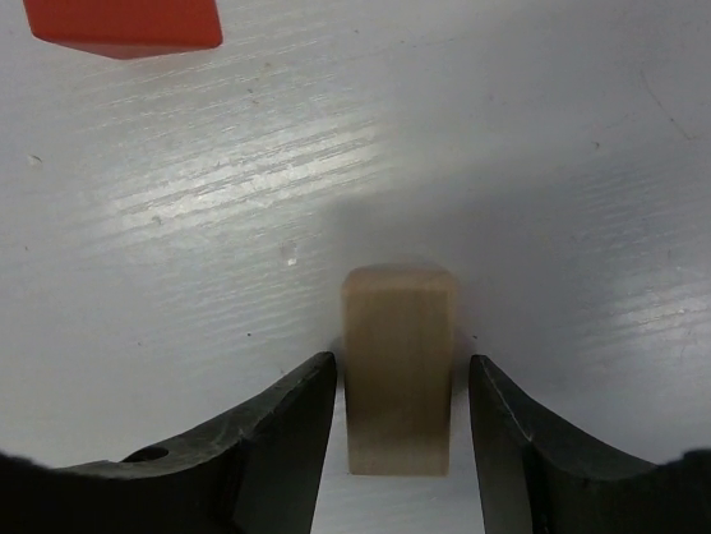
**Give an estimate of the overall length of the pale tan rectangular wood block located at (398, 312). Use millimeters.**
59

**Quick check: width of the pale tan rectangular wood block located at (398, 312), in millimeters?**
29

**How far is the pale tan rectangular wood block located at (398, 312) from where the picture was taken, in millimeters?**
131

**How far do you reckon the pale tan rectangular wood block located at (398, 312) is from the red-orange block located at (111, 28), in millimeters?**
94

